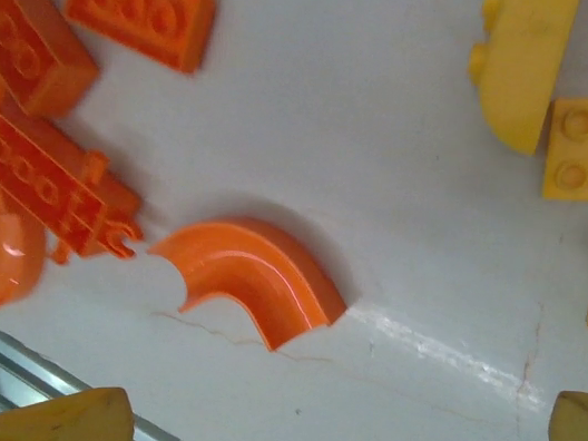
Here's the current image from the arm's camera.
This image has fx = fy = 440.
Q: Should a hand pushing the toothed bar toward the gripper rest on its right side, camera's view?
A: No.
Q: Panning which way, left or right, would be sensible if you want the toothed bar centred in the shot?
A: Left.
